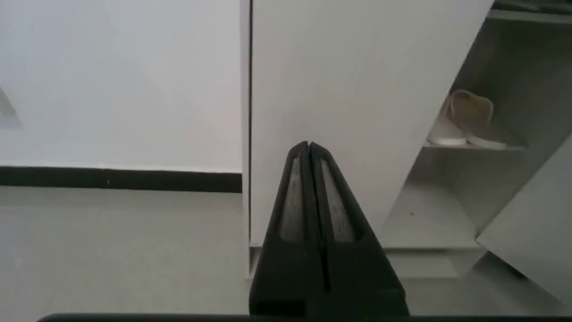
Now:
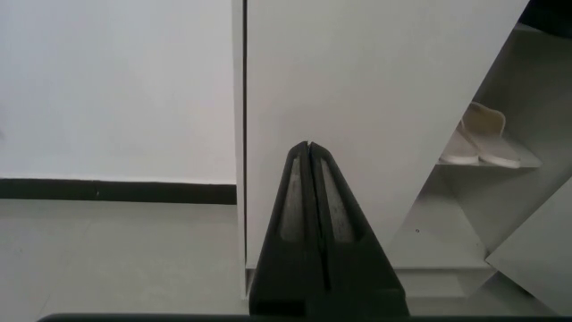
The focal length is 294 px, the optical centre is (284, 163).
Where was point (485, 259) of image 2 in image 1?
[476, 239]
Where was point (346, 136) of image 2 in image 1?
[340, 115]
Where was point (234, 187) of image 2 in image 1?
[240, 176]
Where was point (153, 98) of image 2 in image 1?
[161, 89]
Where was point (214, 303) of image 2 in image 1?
[220, 282]
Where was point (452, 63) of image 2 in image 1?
[434, 47]
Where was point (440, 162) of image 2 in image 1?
[429, 144]
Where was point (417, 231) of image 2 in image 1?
[412, 213]
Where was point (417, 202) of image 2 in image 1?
[408, 187]
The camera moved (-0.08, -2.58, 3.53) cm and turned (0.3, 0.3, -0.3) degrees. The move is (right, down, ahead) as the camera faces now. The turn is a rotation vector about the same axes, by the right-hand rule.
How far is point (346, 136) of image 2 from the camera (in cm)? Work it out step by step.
In image 1: (340, 115)
Lens distortion: small
Without the rotation = (340, 115) rotated by (-0.3, -0.3, 0.3) degrees = (339, 117)
Shift in y = 117 - 136 = -19 px
Pixels from centre = 117 - 163 = -46 px
Depth = (focal length * move down - pixels from centre * move ahead) / shift = (294 * (-2.58) - (-46) * 3.53) / (-19) = (-758.52 - (-162.38)) / (-19) = -596.14 / (-19) = 31.4 cm
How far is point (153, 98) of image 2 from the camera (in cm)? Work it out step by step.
In image 1: (161, 89)
Lens distortion: small
Without the rotation = (161, 89) rotated by (-0.3, -0.3, 0.3) degrees = (160, 90)
Shift in y = 90 - 98 = -8 px, too small to triangulate
Depth ≈ 57.9 cm
